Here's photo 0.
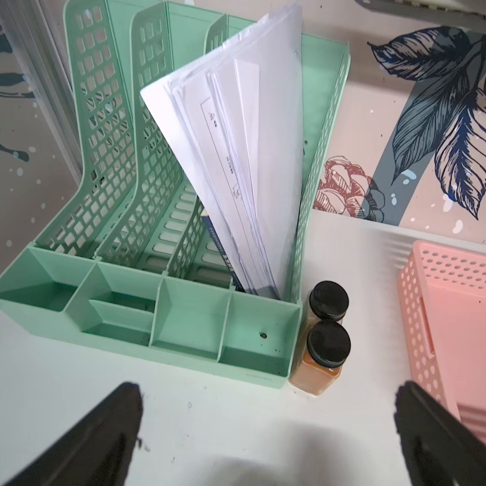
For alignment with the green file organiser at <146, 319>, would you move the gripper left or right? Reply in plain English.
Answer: In the photo, the green file organiser at <146, 319> is found to the left of the gripper.
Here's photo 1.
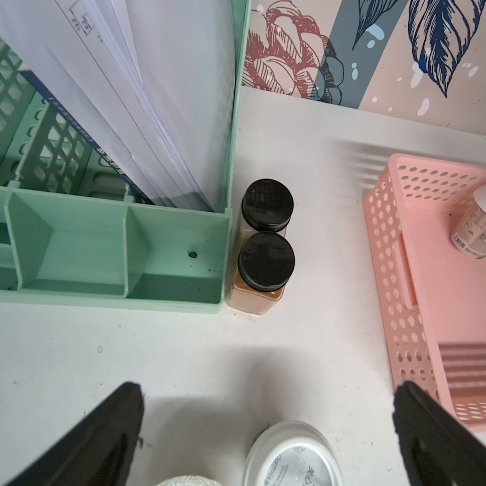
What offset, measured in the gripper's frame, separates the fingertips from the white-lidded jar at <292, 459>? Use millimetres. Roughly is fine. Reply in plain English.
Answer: From the current fingertip position, the white-lidded jar at <292, 459> is reached by moving 16 mm right, 126 mm down and 41 mm forward.
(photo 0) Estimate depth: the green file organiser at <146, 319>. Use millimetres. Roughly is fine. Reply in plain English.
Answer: The green file organiser at <146, 319> has a depth from the camera of 326 mm.
